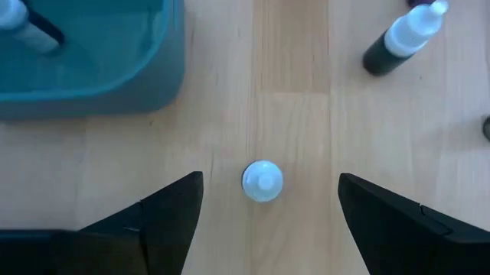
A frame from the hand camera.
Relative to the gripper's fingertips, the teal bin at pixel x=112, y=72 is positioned 90 millimetres left, 43 millimetres up and 53 millimetres forward.
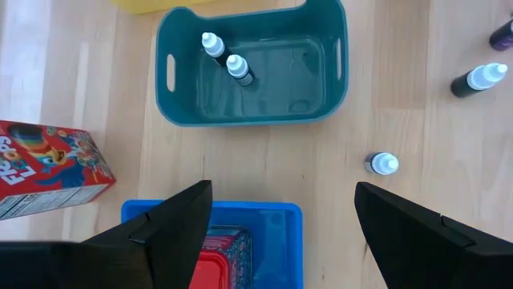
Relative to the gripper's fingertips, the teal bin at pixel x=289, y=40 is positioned 20 millimetres right, 67 millimetres up and 180 millimetres forward.
